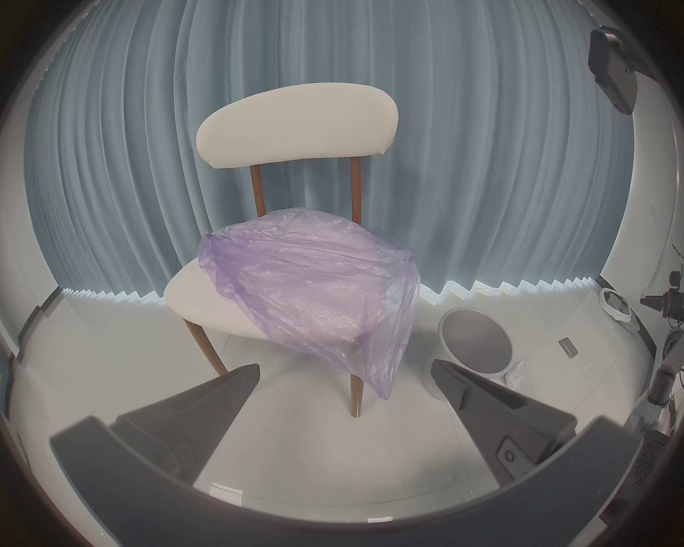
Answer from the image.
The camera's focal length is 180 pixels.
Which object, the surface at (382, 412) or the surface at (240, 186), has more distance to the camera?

The surface at (240, 186)

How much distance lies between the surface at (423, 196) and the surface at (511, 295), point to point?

83.9 centimeters

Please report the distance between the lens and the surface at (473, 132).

43.5 centimeters

